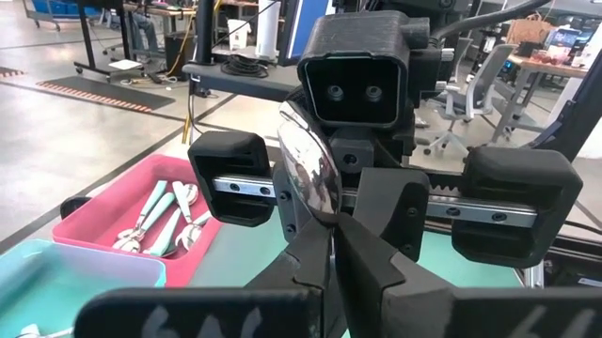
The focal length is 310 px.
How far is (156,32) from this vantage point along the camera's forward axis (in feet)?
13.992

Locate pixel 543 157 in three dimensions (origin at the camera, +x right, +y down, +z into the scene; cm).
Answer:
(10.1, -0.6, 12.7)

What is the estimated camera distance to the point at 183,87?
382.8cm

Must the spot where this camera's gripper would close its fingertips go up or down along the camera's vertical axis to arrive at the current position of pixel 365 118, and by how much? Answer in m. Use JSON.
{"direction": "up", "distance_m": 0.045}

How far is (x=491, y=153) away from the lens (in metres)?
0.132

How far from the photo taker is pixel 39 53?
4.129 m

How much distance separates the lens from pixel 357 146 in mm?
145

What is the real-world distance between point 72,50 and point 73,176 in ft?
11.719

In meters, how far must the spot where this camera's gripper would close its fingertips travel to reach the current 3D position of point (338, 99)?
0.061

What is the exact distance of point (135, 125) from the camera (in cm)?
277.2

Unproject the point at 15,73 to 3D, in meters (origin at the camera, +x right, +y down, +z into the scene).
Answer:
(-3.249, -1.107, 3.403)

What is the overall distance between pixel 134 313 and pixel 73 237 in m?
0.501

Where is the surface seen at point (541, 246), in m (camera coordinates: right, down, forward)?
(0.109, 0.034, 0.138)

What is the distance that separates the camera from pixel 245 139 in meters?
0.164

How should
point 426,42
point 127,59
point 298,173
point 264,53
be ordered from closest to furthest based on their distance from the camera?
1. point 298,173
2. point 426,42
3. point 264,53
4. point 127,59

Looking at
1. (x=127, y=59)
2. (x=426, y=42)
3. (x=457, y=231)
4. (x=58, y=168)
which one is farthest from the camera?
(x=127, y=59)

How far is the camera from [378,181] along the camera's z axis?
5.24 inches

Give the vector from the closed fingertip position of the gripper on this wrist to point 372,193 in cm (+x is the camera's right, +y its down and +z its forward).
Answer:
(2.0, -0.9, 2.4)

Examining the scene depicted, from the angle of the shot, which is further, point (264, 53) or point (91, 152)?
point (91, 152)

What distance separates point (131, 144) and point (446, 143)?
3031 mm

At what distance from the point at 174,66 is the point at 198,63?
11.142 ft

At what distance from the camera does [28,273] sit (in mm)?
380

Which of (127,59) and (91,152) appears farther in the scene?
(127,59)

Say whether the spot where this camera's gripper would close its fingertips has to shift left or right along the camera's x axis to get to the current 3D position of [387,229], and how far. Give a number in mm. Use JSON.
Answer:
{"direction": "right", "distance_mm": 27}

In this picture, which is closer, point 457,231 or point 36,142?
point 457,231

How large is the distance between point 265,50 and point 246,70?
25.3 cm

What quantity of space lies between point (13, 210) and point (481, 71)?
3.606 meters
